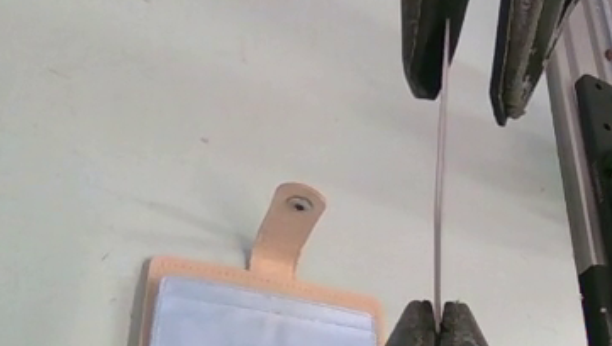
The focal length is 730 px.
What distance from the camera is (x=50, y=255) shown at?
0.295 metres

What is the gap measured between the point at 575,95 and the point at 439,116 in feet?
0.450

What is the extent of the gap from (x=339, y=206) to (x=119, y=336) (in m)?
0.125

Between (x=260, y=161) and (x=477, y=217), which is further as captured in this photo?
(x=477, y=217)

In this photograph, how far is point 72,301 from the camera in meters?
0.288

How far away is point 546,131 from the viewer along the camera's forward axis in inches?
18.57

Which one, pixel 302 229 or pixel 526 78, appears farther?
pixel 302 229

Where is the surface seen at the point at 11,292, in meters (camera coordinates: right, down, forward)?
(-0.103, 0.044, 0.282)

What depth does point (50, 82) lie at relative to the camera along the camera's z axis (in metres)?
0.340

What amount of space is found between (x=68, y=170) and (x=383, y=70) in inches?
7.64

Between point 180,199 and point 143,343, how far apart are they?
71mm

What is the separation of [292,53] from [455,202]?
121 millimetres

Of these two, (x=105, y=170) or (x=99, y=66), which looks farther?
(x=99, y=66)

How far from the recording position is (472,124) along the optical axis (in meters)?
0.443

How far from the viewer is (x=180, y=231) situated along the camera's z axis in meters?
0.322

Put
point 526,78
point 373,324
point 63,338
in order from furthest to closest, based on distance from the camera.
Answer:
point 373,324 > point 63,338 > point 526,78

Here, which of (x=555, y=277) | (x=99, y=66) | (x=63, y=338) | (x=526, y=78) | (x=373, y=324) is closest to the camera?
(x=526, y=78)

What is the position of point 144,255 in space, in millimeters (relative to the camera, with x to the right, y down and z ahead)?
(-63, 34, 310)

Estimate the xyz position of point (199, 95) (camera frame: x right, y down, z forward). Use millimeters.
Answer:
(-49, -36, 369)

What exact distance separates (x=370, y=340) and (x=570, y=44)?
332mm

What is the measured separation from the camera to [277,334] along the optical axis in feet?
0.990

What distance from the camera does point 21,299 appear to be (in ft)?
0.925

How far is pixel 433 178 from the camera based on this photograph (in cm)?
40.2
